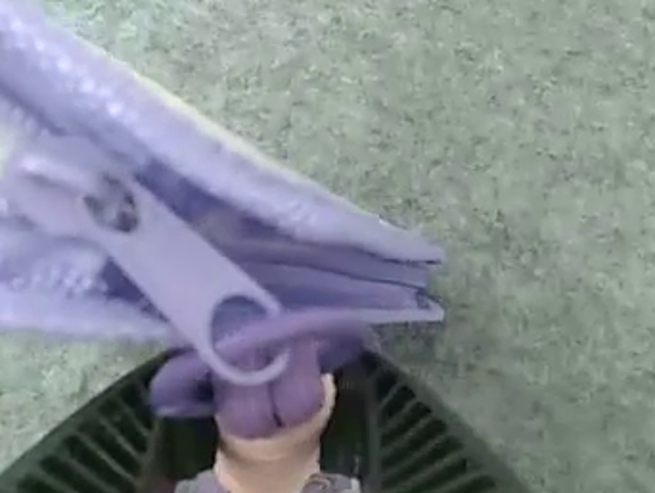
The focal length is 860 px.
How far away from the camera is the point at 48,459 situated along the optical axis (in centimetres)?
10.1

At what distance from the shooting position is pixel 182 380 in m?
0.115

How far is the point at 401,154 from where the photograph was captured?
298mm

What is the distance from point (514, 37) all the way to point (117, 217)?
0.809ft

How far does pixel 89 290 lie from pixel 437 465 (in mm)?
47

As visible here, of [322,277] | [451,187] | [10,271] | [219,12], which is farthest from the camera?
[219,12]

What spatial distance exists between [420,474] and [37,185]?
56 millimetres

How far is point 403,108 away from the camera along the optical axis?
308 millimetres

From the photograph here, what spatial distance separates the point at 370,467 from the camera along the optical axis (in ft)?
0.348

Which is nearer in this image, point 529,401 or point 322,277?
point 322,277

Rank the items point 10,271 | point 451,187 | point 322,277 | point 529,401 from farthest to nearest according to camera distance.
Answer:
point 451,187
point 529,401
point 322,277
point 10,271

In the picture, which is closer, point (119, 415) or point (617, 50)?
point (119, 415)

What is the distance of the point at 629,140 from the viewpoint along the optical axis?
295 mm

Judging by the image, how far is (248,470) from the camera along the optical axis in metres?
0.122

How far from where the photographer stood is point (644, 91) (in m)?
0.304

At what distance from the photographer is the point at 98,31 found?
0.336 metres

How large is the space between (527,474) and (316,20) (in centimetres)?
18.4

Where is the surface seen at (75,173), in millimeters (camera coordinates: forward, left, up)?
(102, 30, 9)

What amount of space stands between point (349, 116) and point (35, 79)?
21.4 cm

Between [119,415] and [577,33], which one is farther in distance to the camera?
[577,33]

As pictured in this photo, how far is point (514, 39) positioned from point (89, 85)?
247 mm

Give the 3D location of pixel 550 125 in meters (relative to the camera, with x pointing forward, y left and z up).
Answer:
(0.300, -0.077, 0.042)

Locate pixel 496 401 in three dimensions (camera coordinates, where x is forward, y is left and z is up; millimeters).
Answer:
(253, -49, -45)
